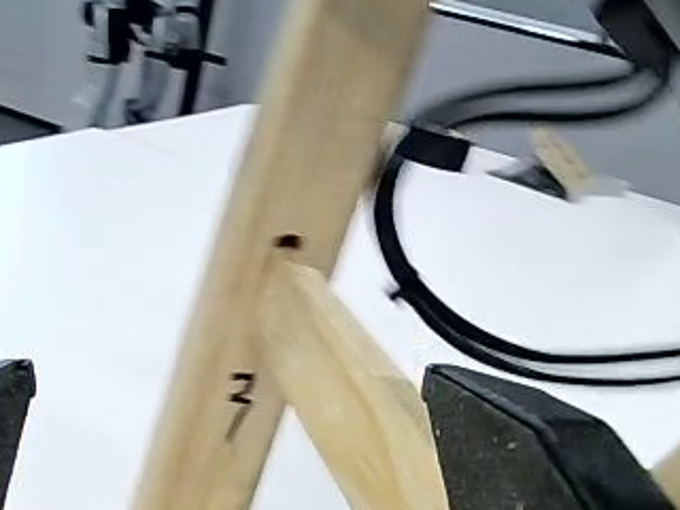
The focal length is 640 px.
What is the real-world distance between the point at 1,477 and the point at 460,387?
0.214 feet

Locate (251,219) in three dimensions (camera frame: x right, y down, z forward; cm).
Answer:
(-2.3, -0.9, 17.0)

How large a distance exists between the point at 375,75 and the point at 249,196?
4.2 centimetres

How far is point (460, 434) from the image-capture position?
0.288 feet

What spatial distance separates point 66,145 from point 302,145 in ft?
1.81

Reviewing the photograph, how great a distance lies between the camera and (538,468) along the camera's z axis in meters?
0.07

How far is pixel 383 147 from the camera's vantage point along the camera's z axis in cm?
17.5

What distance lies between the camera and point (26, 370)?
0.09 metres

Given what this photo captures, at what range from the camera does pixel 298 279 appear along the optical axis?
0.17 meters

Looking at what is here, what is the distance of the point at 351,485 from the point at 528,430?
76 mm

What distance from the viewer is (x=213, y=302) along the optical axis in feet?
0.57

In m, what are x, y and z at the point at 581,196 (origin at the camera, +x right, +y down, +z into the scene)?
(0.366, -0.085, 1.080)

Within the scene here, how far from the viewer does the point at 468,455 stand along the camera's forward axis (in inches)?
3.35

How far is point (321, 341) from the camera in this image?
156 mm

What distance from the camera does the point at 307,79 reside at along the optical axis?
161 mm

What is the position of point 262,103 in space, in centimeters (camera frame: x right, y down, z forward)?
(-2.0, -3.8, 16.7)
